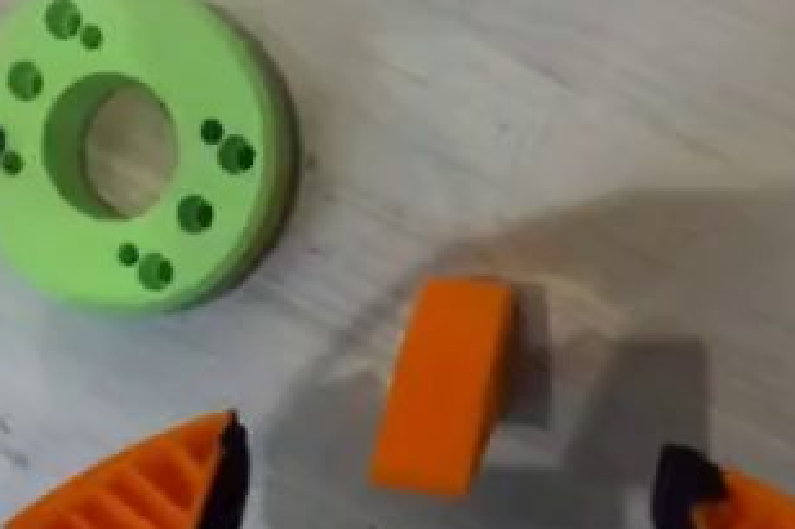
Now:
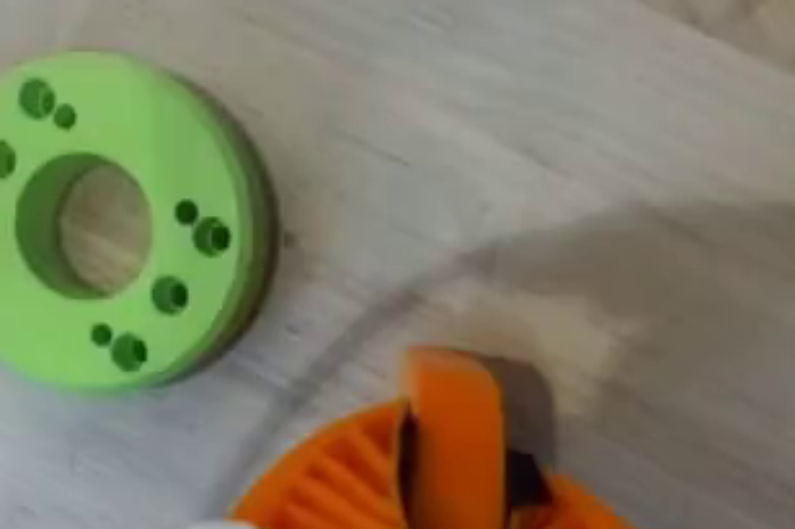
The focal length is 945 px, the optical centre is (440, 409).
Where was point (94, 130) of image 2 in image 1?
[120, 49]
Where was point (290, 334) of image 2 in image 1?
[312, 255]
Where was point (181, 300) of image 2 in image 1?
[206, 219]
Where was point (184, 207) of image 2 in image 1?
[209, 126]
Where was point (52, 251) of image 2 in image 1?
[79, 175]
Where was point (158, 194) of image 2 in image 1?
[184, 112]
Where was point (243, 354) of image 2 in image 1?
[267, 275]
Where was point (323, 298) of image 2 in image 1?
[345, 219]
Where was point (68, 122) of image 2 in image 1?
[94, 42]
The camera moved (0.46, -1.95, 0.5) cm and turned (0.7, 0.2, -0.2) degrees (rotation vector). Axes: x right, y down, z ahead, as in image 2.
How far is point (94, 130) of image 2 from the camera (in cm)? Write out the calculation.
Match in image 1: (120, 49)
Lens distortion: small
Without the rotation = (120, 49) rotated by (-0.7, -0.2, 0.2) degrees = (119, 61)
Parallax in y = 61 - 130 = -69 px
Pixels from centre = 61 - 409 = -348 px
Depth = (focal length * move down - pixels from centre * move ahead) / parallax = (945 * (-1.95) - (-348) * 0.5) / (-69) = (-1842.75 - (-174)) / (-69) = -1668.75 / (-69) = 24.2 cm
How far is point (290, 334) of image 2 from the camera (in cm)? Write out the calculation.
Match in image 1: (312, 255)
Lens distortion: small
Without the rotation = (312, 255) rotated by (-0.7, -0.2, 0.2) degrees = (309, 266)
Parallax in y = 266 - 334 = -68 px
Pixels from centre = 266 - 409 = -143 px
Depth = (focal length * move down - pixels from centre * move ahead) / parallax = (945 * (-1.95) - (-143) * 0.5) / (-68) = (-1842.75 - (-71.5)) / (-68) = -1771.25 / (-68) = 26.0 cm
